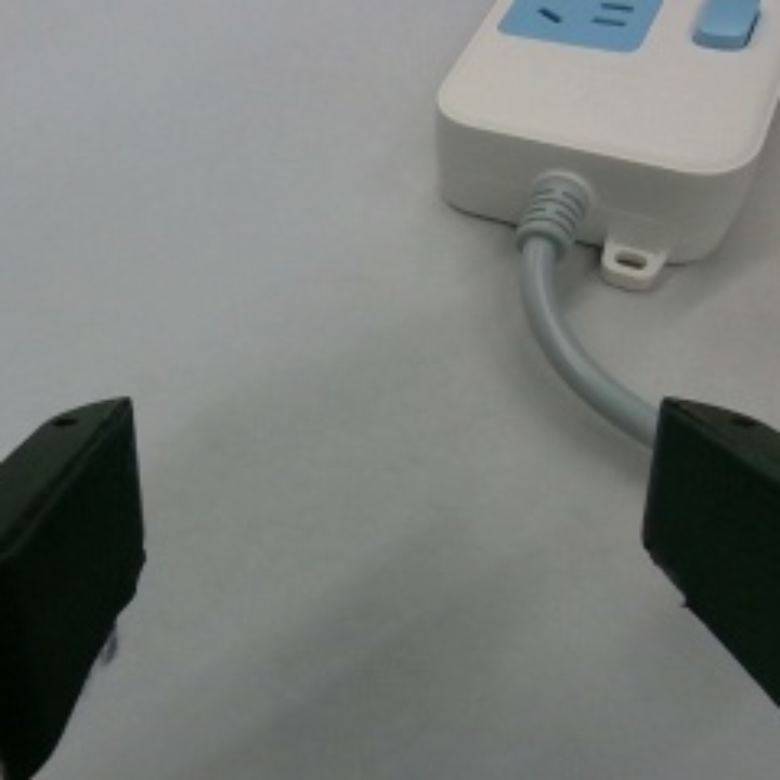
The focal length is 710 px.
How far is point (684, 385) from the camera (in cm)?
14.8
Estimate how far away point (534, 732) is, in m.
0.119
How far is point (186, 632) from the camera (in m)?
0.138
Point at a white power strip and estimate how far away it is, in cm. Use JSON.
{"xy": [602, 89], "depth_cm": 15.7}
